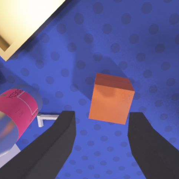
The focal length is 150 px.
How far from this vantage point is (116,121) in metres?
0.147

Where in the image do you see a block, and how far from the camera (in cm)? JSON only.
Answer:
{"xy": [111, 99], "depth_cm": 13.8}

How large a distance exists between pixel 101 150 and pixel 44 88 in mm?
117

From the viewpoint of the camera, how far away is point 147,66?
16.0 centimetres

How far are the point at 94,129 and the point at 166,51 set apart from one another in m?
0.127

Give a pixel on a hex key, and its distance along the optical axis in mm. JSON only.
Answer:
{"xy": [45, 117], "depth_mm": 190}

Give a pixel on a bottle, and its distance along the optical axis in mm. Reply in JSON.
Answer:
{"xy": [5, 121], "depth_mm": 125}

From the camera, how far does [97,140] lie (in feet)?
0.672

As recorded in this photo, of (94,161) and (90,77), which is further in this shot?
(94,161)

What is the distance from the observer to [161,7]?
0.450 feet

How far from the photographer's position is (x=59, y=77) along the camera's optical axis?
0.174 meters

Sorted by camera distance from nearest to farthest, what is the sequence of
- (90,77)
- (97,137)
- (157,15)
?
(157,15) → (90,77) → (97,137)

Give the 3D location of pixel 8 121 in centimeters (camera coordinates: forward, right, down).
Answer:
(12.7, -6.7, 2.7)

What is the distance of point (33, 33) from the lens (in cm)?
14.4

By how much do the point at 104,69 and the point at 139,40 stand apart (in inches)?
1.87

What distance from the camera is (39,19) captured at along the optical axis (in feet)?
0.446

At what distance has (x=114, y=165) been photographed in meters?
0.221

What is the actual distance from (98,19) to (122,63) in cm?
5.1

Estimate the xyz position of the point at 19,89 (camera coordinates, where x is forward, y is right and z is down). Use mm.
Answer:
(168, -76, -1)
